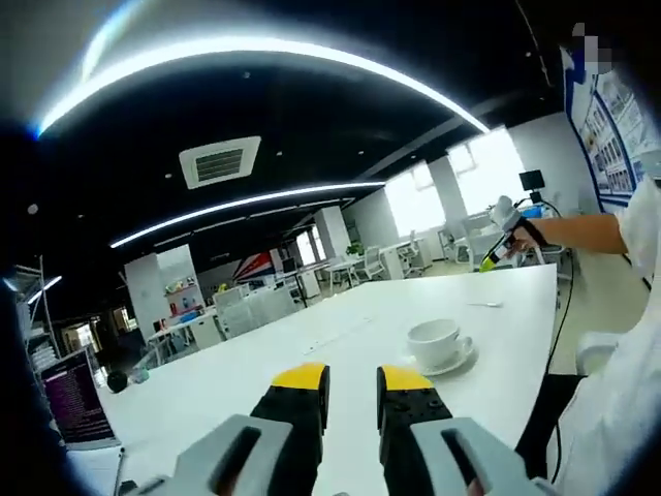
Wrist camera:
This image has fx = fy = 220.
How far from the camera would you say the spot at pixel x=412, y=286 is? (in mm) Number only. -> 997
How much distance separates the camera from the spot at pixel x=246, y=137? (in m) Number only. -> 1.847
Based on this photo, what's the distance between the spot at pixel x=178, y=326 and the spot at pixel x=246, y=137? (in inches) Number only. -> 111.5
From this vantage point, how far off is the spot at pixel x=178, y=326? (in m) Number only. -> 2.535
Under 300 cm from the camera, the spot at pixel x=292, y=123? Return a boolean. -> true
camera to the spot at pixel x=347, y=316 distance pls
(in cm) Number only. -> 86.6
